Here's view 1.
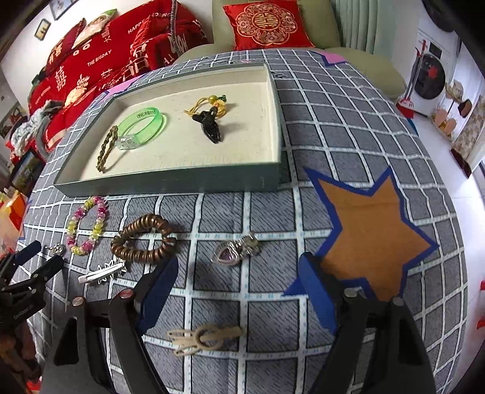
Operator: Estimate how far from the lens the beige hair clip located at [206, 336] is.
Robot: 10.1 centimetres
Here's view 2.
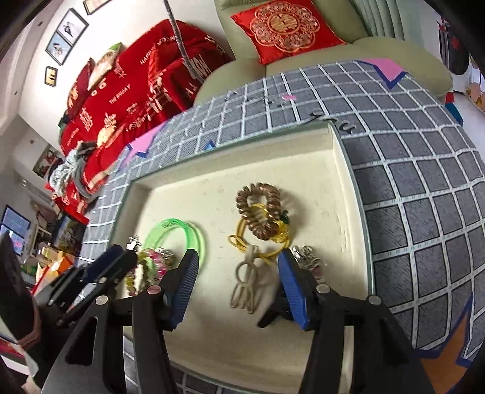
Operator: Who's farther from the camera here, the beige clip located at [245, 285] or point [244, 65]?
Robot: point [244, 65]
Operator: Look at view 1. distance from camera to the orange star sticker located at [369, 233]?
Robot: 12.0 centimetres
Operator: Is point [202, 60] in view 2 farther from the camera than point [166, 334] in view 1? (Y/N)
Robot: Y
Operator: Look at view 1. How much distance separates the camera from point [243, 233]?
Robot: 13.6 centimetres
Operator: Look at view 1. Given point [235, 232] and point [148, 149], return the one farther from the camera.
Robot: point [148, 149]
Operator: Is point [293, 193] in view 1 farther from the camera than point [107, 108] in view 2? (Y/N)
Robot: N
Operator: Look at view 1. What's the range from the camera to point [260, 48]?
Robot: 65.8 centimetres
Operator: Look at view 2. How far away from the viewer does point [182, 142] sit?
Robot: 30.8 centimetres
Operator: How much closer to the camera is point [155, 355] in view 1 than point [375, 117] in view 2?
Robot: 6.4 centimetres
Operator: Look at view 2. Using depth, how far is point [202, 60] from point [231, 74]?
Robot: 49.3 centimetres
